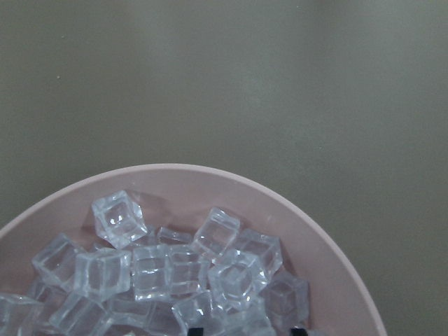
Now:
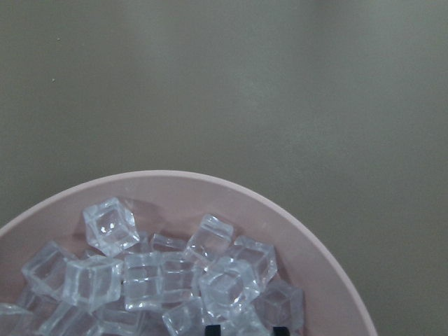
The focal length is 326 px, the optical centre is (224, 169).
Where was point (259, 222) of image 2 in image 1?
[265, 215]
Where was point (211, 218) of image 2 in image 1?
[219, 212]
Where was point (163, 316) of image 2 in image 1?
[173, 308]
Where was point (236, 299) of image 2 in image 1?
[246, 291]
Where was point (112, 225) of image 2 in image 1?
[120, 217]
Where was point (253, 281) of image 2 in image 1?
[260, 273]
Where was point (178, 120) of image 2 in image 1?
[182, 116]
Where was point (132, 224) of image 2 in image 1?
[140, 216]
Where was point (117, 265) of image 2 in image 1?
[126, 256]
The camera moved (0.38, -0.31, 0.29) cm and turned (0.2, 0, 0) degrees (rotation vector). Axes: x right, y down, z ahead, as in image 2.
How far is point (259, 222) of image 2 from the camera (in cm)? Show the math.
In image 1: (265, 215)
Lens distortion: small
Corrected for the turn = (265, 215) rotated by (-0.2, 0, 0) degrees = (265, 216)
Disparity in x = 265 - 259 = 6 px, too small to triangulate
Depth by eye: about 17.8 cm
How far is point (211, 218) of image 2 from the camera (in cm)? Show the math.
In image 1: (219, 212)
Lens distortion: small
Corrected for the turn = (219, 212) rotated by (-0.2, 0, 0) degrees = (219, 213)
Disparity in x = 219 - 211 = 8 px, too small to triangulate
Depth by eye: about 19.2 cm
